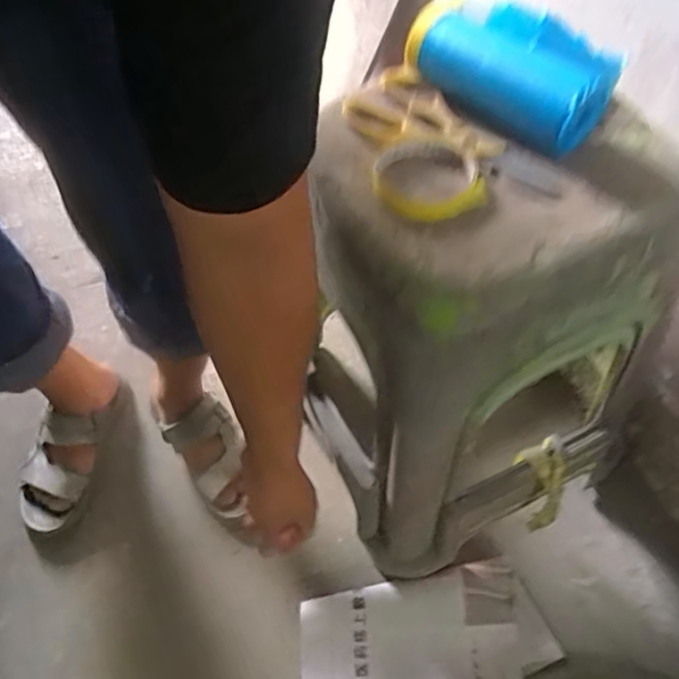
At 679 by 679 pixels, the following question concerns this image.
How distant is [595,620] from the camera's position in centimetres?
78.7

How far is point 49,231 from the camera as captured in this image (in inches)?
48.83

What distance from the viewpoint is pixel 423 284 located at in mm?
442

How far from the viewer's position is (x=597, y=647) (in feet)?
2.534

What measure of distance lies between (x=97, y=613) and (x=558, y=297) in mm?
733

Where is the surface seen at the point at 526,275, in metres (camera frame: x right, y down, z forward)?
(0.142, -0.048, 0.448)

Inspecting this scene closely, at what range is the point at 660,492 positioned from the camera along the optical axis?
83.6 centimetres

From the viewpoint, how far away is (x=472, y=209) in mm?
473

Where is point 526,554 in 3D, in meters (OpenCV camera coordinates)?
(0.258, 0.297, 0.818)

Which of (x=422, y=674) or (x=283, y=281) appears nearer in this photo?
(x=283, y=281)

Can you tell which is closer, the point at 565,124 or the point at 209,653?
the point at 565,124

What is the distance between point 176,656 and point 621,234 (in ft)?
2.443

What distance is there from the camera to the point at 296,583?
82.4 cm

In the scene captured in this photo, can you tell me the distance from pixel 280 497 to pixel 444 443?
0.163m

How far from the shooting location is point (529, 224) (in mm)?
458

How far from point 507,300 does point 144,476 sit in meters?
0.682

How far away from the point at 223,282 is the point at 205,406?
19.92 inches

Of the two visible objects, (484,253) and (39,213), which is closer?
(484,253)

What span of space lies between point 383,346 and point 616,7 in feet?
1.470

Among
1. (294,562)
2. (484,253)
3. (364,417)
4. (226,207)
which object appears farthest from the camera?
(364,417)

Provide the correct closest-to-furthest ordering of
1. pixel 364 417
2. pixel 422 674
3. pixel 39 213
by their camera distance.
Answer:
pixel 422 674
pixel 364 417
pixel 39 213

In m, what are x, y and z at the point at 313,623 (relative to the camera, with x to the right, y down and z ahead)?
(-0.034, 0.365, 0.762)

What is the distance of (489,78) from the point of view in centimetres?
51.5
